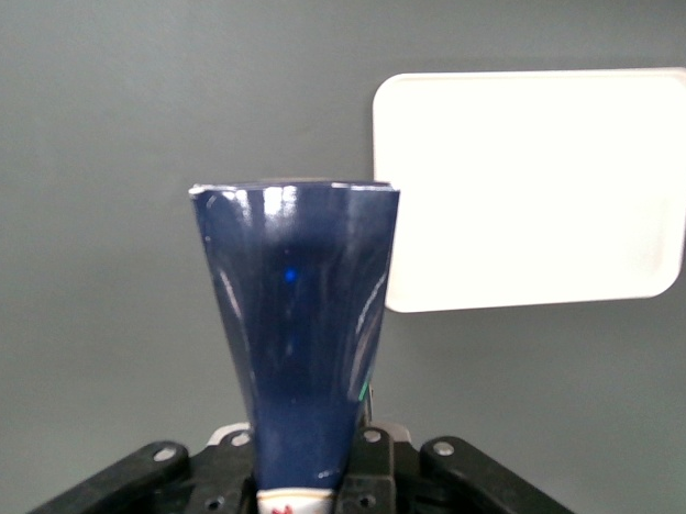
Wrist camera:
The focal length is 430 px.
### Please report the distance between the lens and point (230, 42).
0.425 metres

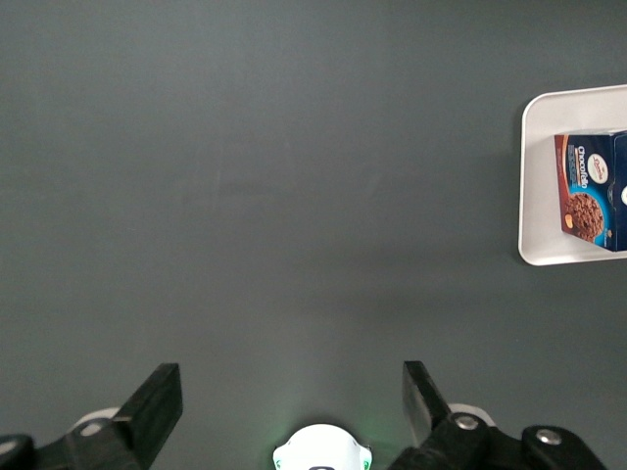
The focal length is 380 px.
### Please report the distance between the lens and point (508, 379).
0.645 metres

